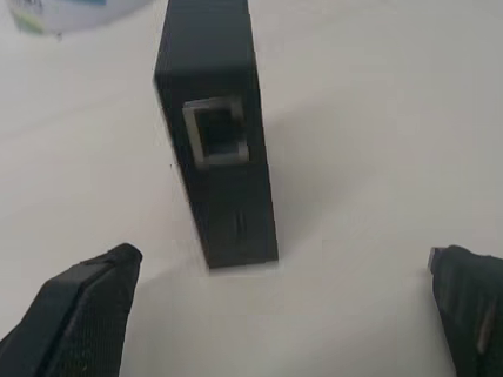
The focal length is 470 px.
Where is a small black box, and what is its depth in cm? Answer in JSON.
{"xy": [206, 68], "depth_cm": 8.6}
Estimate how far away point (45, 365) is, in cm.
6.1
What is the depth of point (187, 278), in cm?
11.8
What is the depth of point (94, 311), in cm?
7.5
